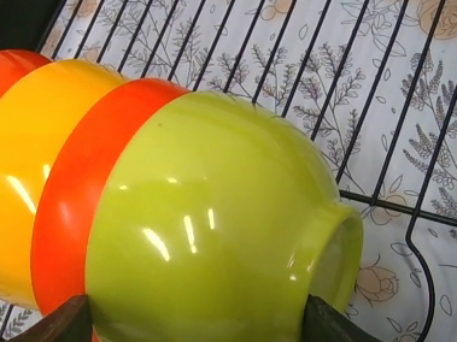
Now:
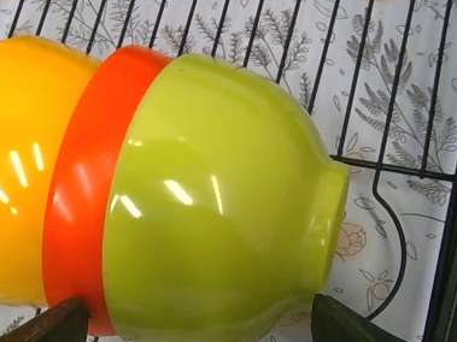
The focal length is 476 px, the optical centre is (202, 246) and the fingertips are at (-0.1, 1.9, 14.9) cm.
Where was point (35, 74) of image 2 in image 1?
[72, 96]
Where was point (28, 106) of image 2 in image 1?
[53, 125]
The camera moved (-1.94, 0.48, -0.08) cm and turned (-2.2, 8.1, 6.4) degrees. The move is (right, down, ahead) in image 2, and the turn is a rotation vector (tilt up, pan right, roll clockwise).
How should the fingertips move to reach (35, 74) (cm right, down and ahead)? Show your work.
Match in image 1: (72, 96)
Lens distortion: small
Corrected for the turn = (72, 96) rotated by (2.2, -8.1, -6.4) degrees = (-24, 87)
Disparity in x = -24 - 35 = -59 px
Pixels from centre = -24 - 202 = -226 px
Depth = (focal length * move right - pixels from centre * move ahead) / disparity = (476 * (-1.94) - (-226) * (-0.08)) / (-59) = (-923.44 - 18.08) / (-59) = -941.52 / (-59) = 16.0 cm
Right of the camera = (x - centre x) * depth / focal length = (35 - 202) * 16.0 / 476 = -5.6 cm
Down from the camera = (y - centre y) * depth / focal length = (74 - 246) * 16.0 / 476 = -5.8 cm
Offset = (right, down, depth) - fingertips = (-5.6, -5.8, 16.0) - (-0.1, 1.9, 14.9) = (-5.5, -7.7, 1.1) cm
Between the fingers? no
